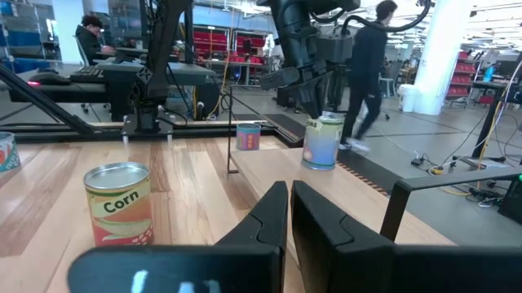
<question>Would the Corn can at pixel (117,182) have a smaller row number than the blue-and-pink can at pixel (323,127) in an image array where row 0 is the top?
A) yes
B) no</question>
<answer>B</answer>
<question>Which way, right or left in the camera's view, would the Corn can at pixel (117,182) move if kicked on the side turned toward the blue-and-pink can at pixel (323,127)?
A) right
B) left</question>
<answer>B</answer>
<question>If you reflected this image in a mirror held along its side edge, would the reflection show the blue-and-pink can at pixel (323,127) to the right or left of the Corn can at pixel (117,182)?
A) right
B) left</question>
<answer>B</answer>
